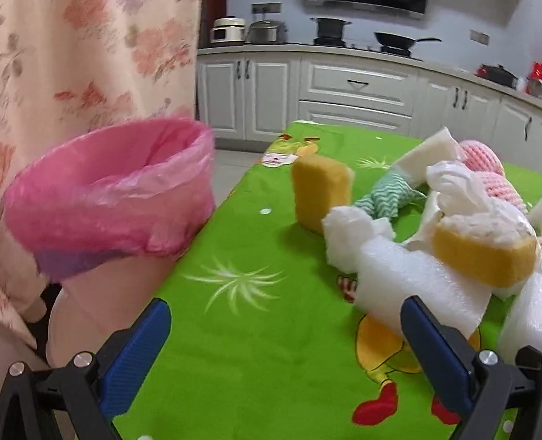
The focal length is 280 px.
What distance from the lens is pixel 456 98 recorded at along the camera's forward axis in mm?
1321

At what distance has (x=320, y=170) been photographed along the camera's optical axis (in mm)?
216

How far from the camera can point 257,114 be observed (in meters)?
1.839

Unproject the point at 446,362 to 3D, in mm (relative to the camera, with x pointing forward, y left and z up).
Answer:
(67, -55, -46)

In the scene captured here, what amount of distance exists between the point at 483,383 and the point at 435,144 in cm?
28.9

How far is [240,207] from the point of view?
0.970 feet

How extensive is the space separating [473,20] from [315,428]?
2.569 m

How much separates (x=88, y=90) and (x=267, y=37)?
1742 millimetres

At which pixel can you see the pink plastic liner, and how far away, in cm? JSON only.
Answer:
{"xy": [116, 192], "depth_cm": 17.0}

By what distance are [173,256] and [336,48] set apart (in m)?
1.657

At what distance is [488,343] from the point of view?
14.5cm

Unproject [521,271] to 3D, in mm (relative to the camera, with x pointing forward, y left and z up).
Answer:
(110, -144, -30)

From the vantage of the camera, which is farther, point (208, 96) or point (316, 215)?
point (208, 96)

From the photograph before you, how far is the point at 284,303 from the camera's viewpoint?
19.4 centimetres

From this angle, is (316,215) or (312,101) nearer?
(316,215)

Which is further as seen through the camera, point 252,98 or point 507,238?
point 252,98

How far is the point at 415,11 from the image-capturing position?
4.627ft

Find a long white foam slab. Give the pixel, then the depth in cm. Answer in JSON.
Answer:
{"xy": [419, 282], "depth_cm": 14.0}

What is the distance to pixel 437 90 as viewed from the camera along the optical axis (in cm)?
134.9
